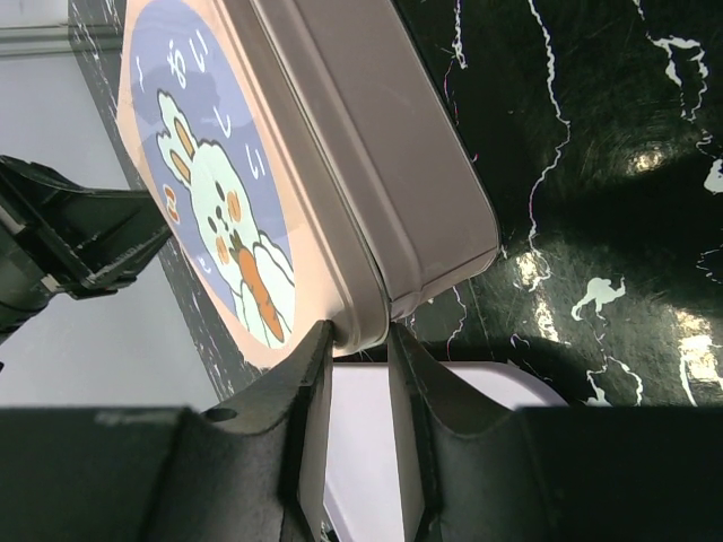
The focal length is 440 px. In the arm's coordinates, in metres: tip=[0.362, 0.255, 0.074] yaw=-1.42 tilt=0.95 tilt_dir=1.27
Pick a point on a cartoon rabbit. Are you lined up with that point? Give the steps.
Cartoon rabbit: pixel (257, 271)
Going straight down, the gripper lands at: (360, 333)
Gap right in the image ≈ -0.068 m
Gap up in the image ≈ -0.004 m
Image right, in the arm's axes = (cos(yaw), sin(yaw)) = (cos(-1.42), sin(-1.42)) = (0.150, -0.989)
Image up, in the arm's axes = (-sin(yaw), cos(yaw)) = (0.989, 0.150)
Move = gap right × image right + gap up × image up = -0.068 × (0.150, -0.989) + (-0.004) × (0.989, 0.150) = (-0.014, 0.067) m
New position = tip + move = (0.362, 0.255) + (-0.014, 0.067) = (0.348, 0.322) m
Distance to move = √((-0.014)² + 0.067²) = 0.068 m
Lined up (within 0.02 m)? 0.068 ≥ 0.02, so no
